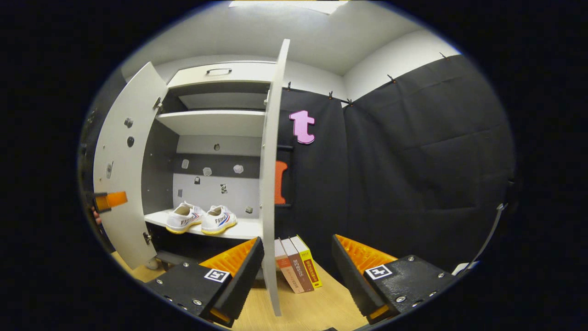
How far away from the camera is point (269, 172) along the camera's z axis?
0.18 metres

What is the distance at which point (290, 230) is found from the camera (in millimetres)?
859

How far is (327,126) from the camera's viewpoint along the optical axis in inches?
40.84

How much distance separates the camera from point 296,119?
0.96 m

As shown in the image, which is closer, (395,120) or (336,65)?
(395,120)

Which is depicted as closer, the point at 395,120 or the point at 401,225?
the point at 401,225

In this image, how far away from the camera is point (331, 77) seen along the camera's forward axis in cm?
165.4

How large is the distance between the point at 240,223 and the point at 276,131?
1.615 feet

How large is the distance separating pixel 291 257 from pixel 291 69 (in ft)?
6.89

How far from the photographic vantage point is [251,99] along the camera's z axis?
0.60 metres

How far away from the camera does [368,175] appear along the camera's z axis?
87.9 cm

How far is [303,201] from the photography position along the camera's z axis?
904 mm

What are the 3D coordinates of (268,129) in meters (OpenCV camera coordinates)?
(-0.034, -0.059, 0.185)

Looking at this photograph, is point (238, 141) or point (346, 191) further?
point (346, 191)

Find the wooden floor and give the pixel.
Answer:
(298, 312)

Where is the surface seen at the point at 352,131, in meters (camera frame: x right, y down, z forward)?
(0.443, -0.328, 1.033)

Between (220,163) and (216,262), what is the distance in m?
0.65

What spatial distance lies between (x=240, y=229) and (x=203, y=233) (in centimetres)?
14.0
